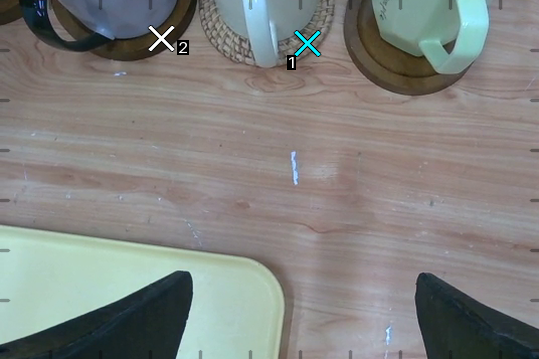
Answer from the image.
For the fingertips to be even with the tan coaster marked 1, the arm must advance 227mm.
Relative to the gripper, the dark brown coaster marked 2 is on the left.
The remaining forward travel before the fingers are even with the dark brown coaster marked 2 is 222mm.
